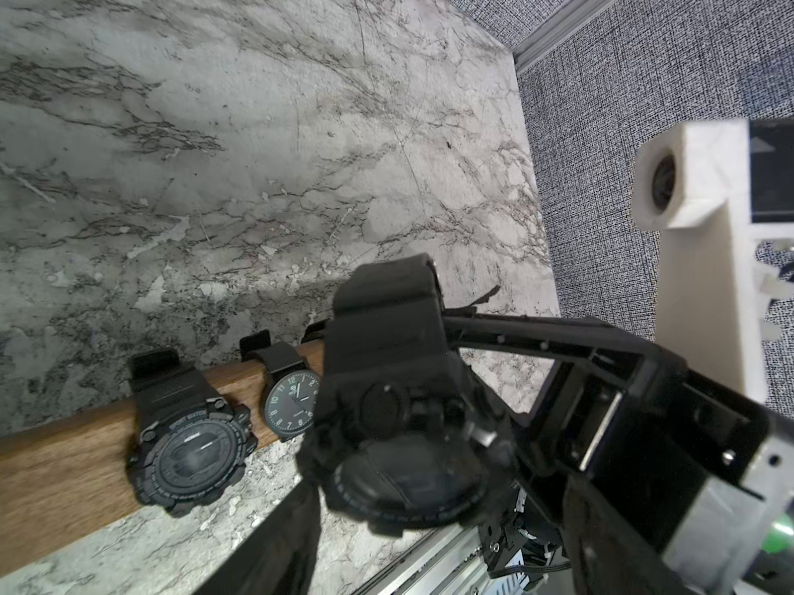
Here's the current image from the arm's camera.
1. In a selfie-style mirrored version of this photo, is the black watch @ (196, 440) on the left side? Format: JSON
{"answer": "no"}
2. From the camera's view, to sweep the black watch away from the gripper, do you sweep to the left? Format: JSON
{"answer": "yes"}
